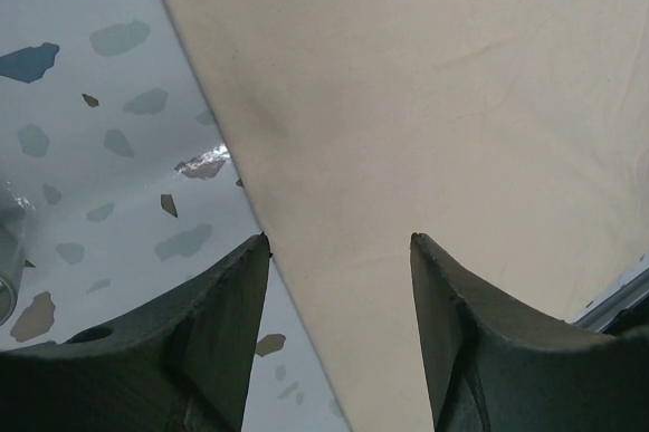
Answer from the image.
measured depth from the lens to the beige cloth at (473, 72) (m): 0.263
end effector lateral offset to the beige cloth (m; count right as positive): +0.075
